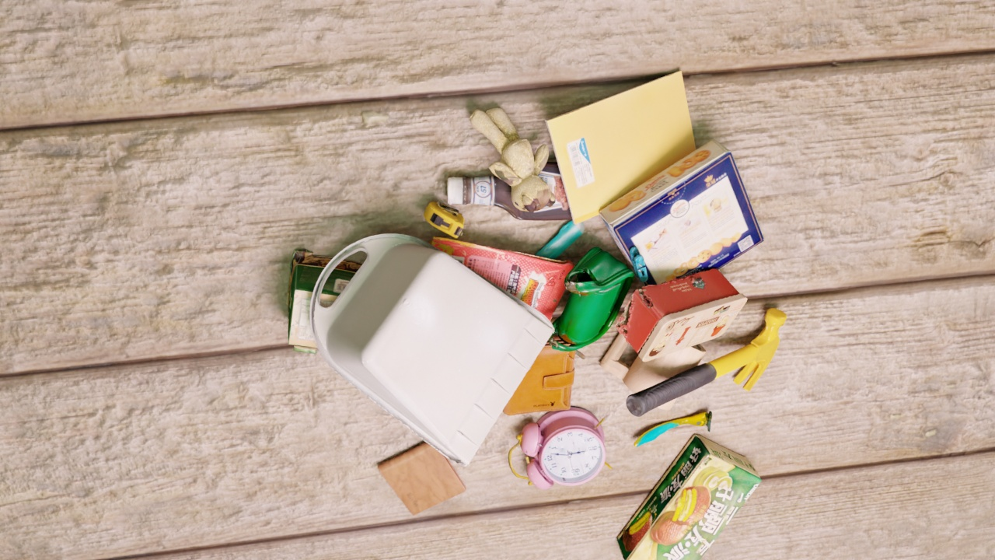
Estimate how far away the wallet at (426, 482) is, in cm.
112.4
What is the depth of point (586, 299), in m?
0.95
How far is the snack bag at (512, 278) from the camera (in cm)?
99.7
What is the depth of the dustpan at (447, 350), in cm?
91.4
